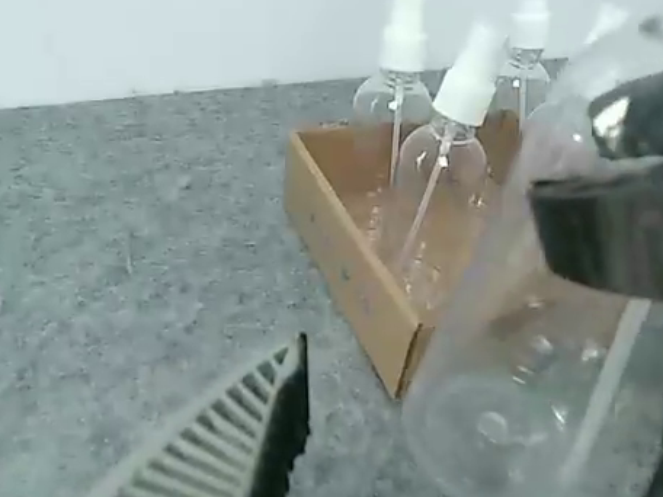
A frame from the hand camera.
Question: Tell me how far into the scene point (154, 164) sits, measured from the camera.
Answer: 422 mm

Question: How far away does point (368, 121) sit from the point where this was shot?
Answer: 334 mm

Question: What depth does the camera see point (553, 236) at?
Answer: 85 mm

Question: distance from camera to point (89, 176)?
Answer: 407 mm

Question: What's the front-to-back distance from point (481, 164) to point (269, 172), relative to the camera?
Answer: 135 mm

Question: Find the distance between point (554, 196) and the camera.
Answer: 83 mm

